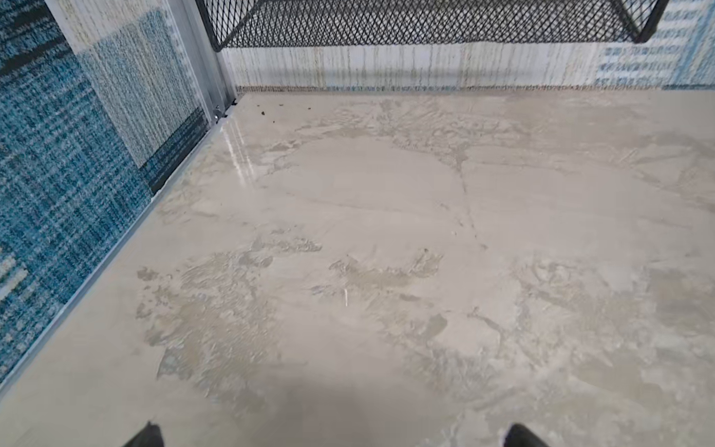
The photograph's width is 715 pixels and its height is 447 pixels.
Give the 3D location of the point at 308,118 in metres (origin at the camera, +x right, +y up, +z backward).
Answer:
(-0.055, 0.105, -0.376)

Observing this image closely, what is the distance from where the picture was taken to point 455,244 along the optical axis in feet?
0.791

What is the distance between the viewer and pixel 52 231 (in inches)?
10.61

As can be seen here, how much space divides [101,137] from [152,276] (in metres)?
0.163

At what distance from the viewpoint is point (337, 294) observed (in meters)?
0.218

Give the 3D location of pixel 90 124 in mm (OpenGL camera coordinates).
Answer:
(-241, 83, -299)

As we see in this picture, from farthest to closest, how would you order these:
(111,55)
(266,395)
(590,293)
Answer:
(111,55) > (590,293) > (266,395)

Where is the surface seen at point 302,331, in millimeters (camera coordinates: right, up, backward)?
(-34, -60, -202)

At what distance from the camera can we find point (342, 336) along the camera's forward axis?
0.651ft

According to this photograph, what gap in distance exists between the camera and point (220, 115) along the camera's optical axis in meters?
0.427

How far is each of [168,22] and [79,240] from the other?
246mm

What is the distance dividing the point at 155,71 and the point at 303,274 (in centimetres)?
29.8

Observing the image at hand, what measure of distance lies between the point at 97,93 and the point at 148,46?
86 millimetres

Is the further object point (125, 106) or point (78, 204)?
point (125, 106)

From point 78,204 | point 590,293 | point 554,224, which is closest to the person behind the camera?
point 590,293

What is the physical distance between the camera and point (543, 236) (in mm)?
242

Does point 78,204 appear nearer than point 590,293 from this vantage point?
No

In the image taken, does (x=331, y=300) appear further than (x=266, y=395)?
Yes

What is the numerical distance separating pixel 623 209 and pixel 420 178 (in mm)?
140

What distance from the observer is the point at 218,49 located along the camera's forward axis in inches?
11.87

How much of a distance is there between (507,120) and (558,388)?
0.241 meters

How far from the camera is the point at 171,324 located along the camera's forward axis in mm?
209

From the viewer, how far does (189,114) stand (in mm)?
432
